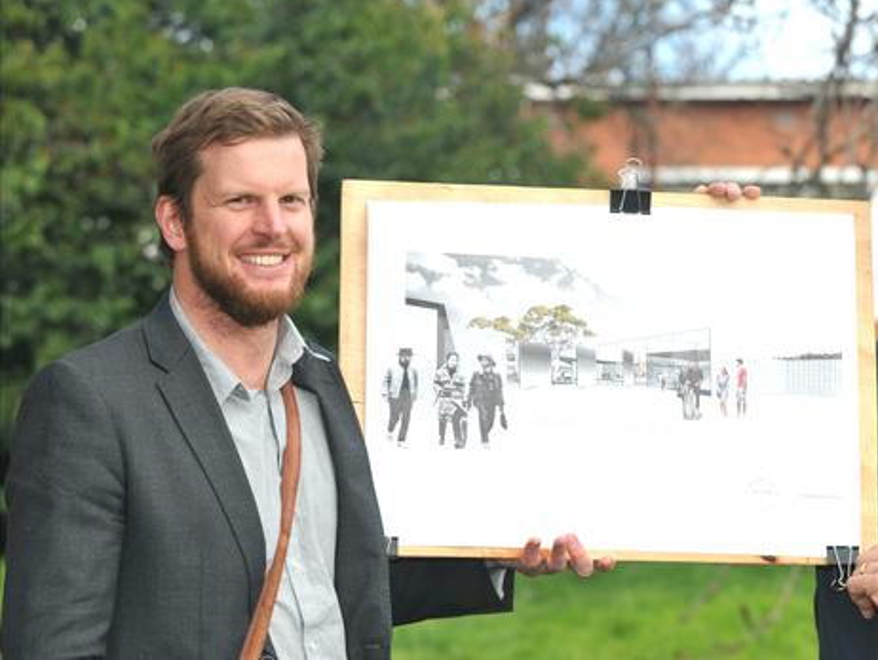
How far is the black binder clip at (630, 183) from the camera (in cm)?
351.8
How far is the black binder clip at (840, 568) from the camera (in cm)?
340.0
